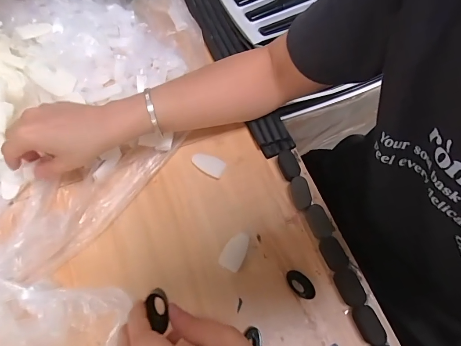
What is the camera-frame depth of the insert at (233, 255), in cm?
35.0
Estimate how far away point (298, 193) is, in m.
0.368
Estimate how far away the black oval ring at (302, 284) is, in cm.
33.6
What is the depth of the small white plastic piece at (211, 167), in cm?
39.5
